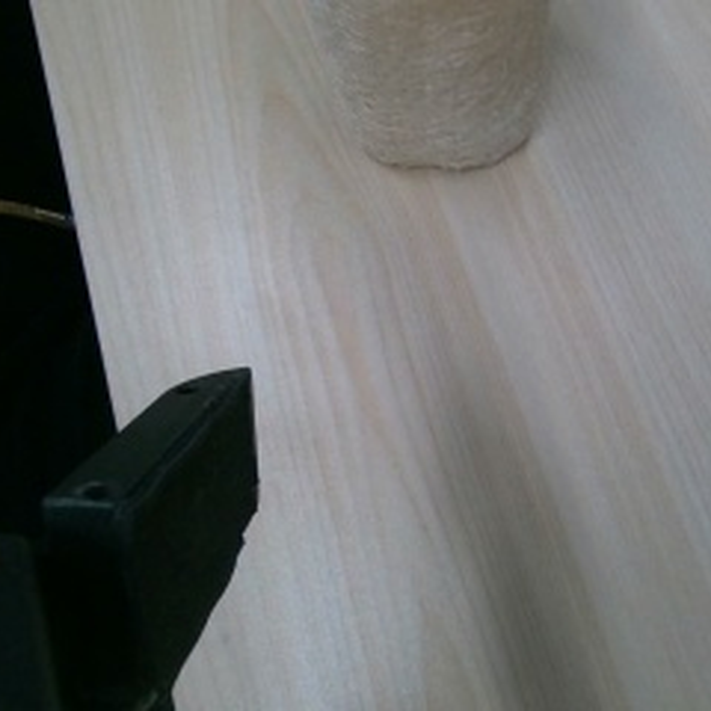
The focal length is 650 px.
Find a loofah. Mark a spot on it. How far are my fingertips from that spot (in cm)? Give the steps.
Where the fingertips would meet: at (487, 404), depth ≈ 11.2 cm
Loofah: at (436, 60), depth ≈ 14.4 cm
Forward = object depth − fingertip depth = 14.4 − 11.2 = 3.2 cm
Right of the fingertips ≈ -0.9 cm
Down from the fingertips ≈ -7.5 cm
Distance = √(forward² + right² + down²) = √(3.2² + (-0.9)² + (-7.5)²) = 8.2 cm
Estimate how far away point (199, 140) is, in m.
0.200
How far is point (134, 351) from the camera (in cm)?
18.5
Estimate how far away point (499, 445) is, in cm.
16.8
